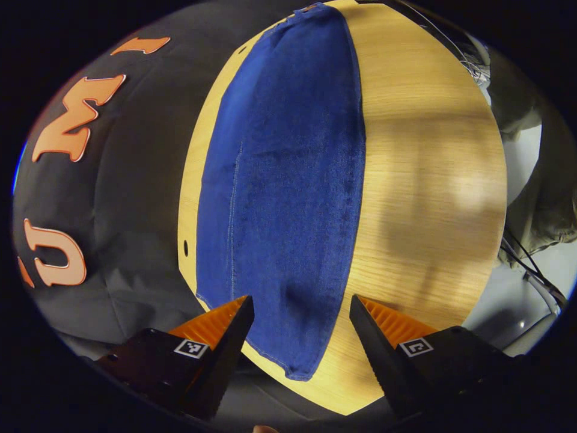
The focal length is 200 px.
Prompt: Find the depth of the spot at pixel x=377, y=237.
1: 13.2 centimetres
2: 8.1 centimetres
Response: 1: 13.2 centimetres

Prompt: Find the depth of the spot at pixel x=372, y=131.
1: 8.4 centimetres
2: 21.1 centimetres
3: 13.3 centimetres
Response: 3: 13.3 centimetres

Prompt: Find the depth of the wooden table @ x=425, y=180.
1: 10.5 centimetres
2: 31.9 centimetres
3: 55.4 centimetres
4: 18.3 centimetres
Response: 1: 10.5 centimetres

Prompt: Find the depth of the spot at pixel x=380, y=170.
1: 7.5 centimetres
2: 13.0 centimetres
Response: 2: 13.0 centimetres

